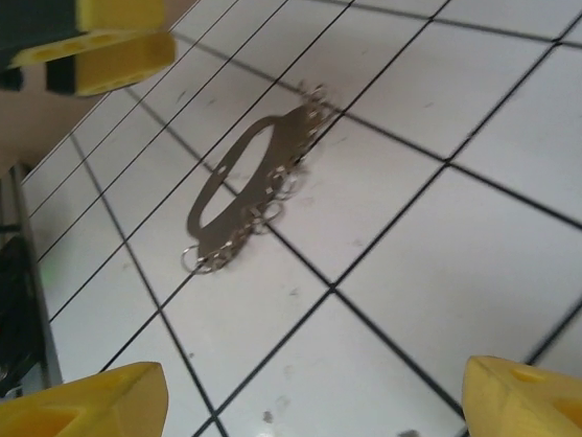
> The spot at pixel (492, 141) — depth? Answer in a sentence.
The distance from the camera to the spot at pixel (492, 141) is 232 mm.
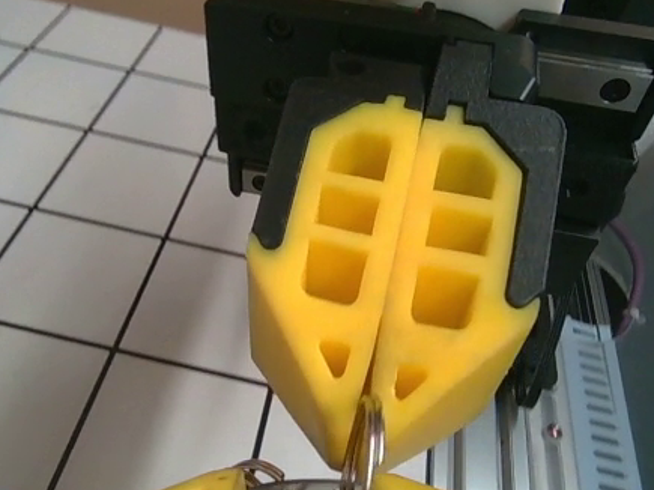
> The spot at pixel (418, 238) — depth? Answer in a sentence.
The distance from the camera to the spot at pixel (418, 238) is 105 mm.
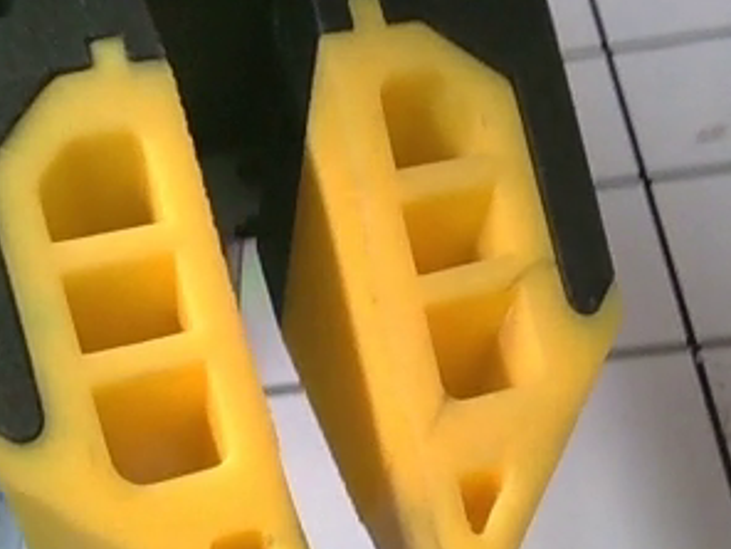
> The spot at pixel (500, 119) — depth? Answer in a sentence.
The distance from the camera to the spot at pixel (500, 119) is 106 mm.
